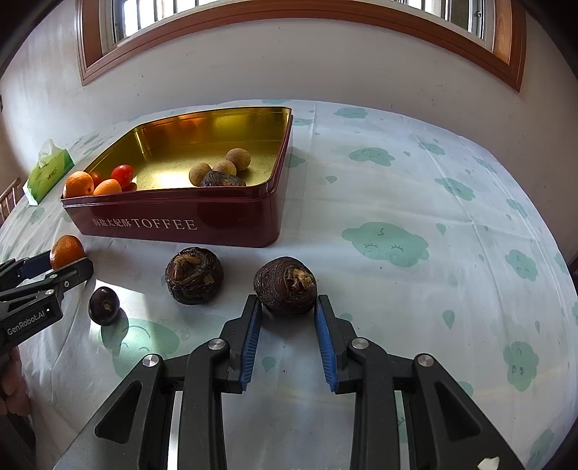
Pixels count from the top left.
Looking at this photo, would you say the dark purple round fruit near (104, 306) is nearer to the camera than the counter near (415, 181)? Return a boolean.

True

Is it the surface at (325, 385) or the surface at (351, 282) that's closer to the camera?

surface at (325, 385)

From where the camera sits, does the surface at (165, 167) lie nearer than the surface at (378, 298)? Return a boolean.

False

